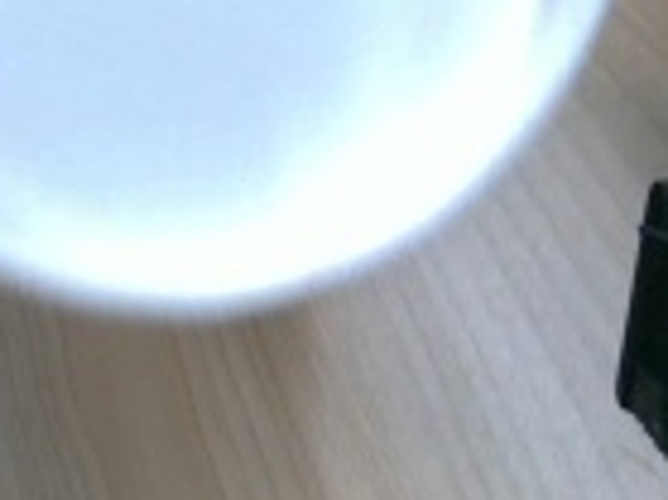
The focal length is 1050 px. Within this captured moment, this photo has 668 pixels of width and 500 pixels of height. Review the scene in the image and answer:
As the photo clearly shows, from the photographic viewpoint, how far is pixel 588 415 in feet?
0.654

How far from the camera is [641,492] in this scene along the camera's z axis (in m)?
0.193

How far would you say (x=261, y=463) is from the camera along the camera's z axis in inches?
7.66

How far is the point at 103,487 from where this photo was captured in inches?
7.57

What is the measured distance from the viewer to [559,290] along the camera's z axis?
0.212 meters

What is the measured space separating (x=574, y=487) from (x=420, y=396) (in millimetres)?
30

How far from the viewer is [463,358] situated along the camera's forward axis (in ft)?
0.672

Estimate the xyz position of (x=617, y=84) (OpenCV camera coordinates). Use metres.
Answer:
(0.058, -0.036, 0.235)

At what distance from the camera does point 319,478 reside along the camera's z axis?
193mm

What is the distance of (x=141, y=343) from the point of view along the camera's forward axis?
0.206 meters

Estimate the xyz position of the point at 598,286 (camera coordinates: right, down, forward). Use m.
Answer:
(0.048, 0.006, 0.212)

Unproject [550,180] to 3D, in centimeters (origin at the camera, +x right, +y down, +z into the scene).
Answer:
(4.2, -1.5, 22.3)

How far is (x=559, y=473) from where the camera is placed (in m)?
0.194

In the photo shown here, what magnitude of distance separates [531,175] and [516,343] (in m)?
0.038
